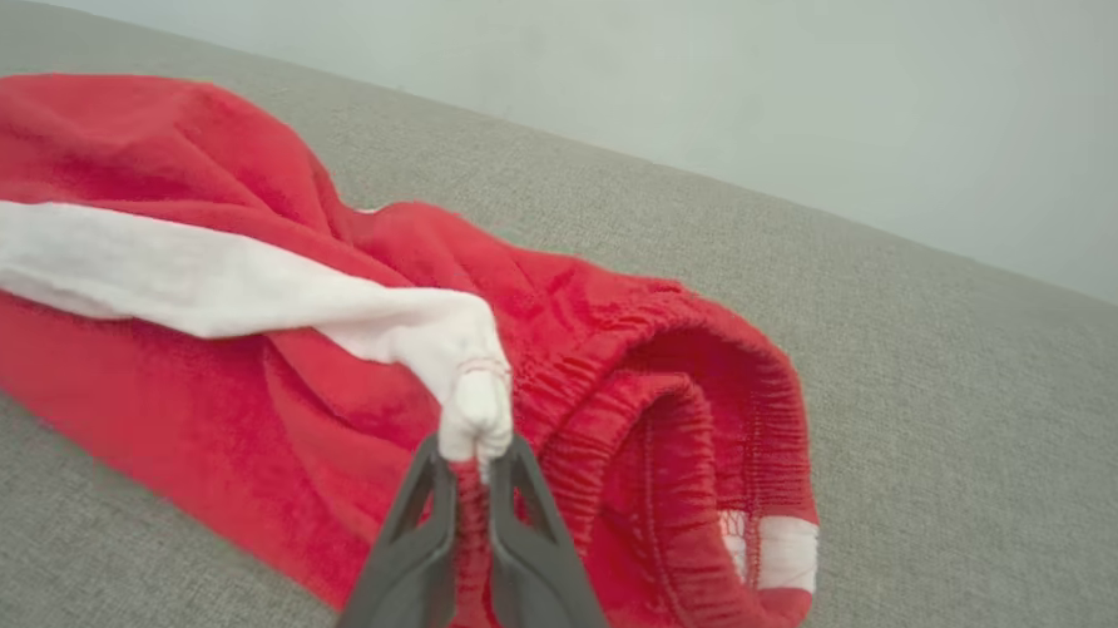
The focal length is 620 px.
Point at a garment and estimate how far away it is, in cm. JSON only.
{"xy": [107, 233], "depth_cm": 14.3}
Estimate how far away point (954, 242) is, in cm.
44.9
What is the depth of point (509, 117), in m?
0.526
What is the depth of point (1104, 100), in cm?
36.5
